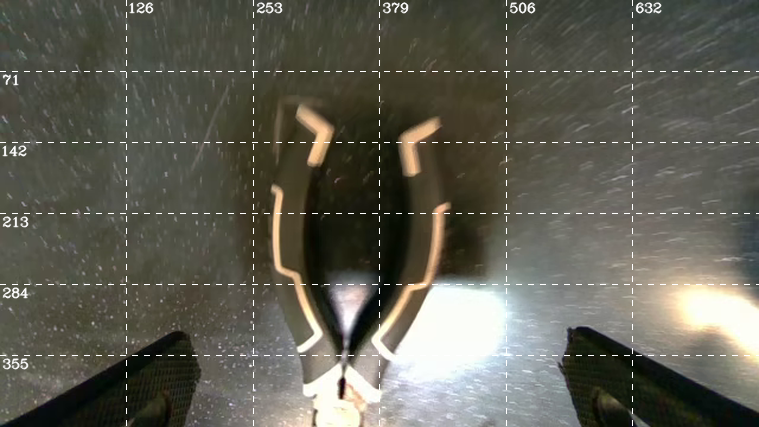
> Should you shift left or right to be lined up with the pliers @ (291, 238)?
The pliers @ (291, 238)? left.
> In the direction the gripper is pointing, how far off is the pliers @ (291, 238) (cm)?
3.6cm from the fingertips.
